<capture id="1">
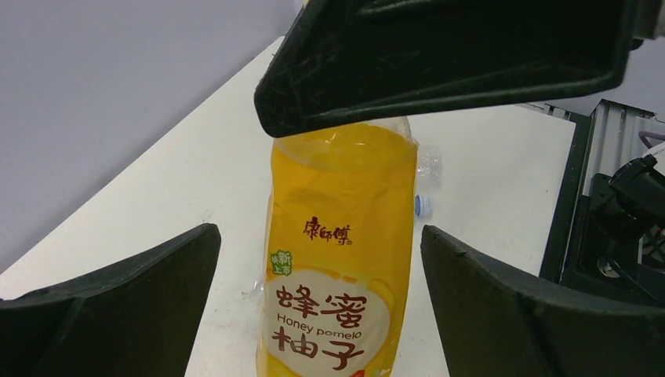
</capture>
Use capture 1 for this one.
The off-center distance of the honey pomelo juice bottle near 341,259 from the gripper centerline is nine millimetres right.
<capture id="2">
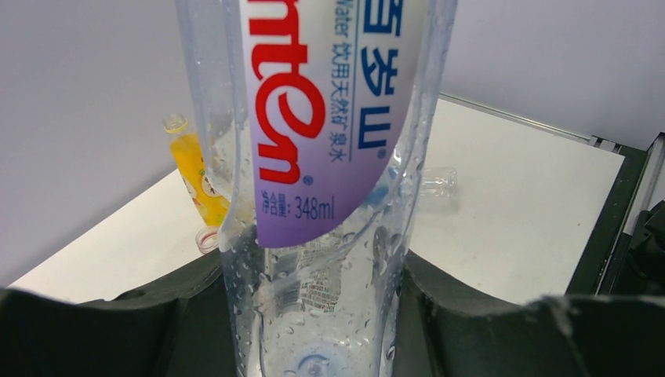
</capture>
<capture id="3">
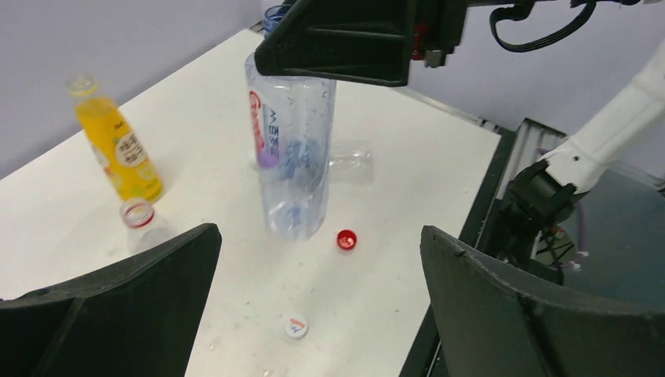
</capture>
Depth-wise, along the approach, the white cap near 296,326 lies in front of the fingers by sixty-nine millimetres.
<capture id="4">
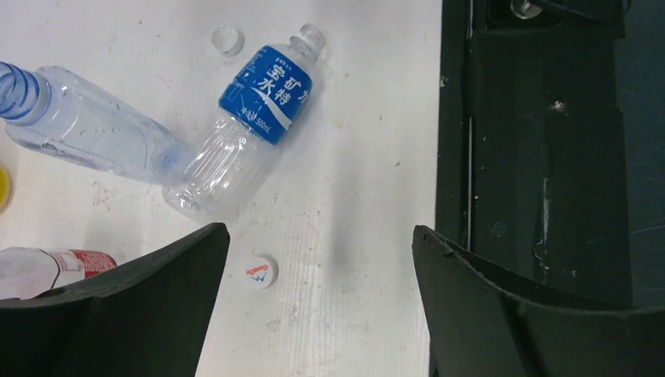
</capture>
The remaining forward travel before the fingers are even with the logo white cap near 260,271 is sixty-seven millimetres.
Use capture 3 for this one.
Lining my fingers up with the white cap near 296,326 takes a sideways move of forty-three millimetres left.
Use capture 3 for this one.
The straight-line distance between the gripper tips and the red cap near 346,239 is four hundred two millimetres.
